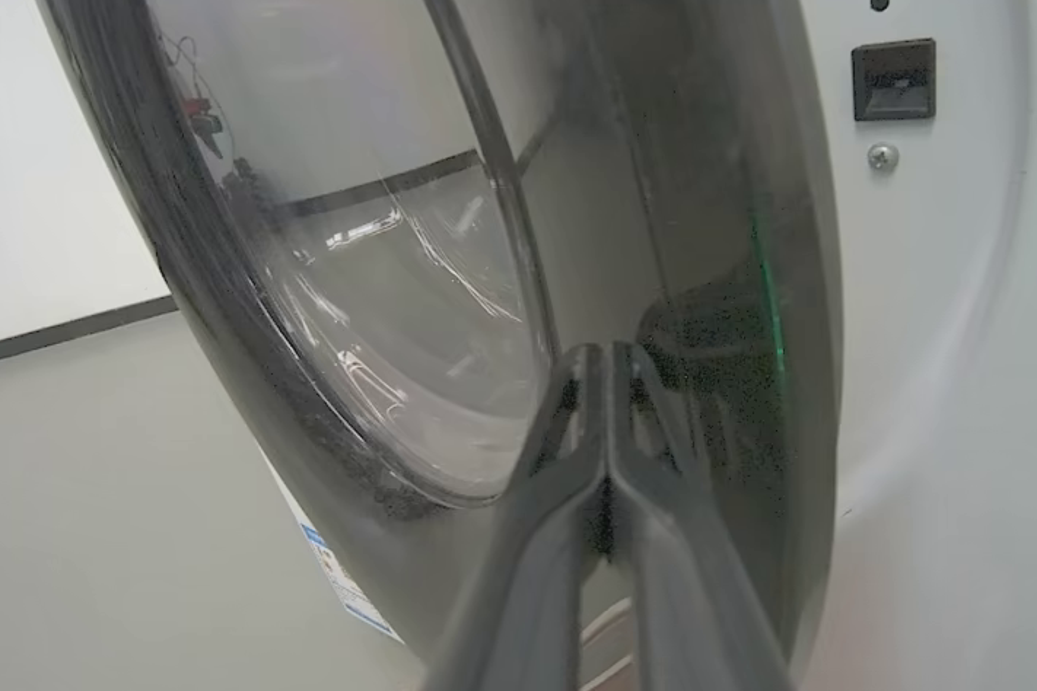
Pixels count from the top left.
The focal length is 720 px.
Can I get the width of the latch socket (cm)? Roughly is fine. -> 2 cm
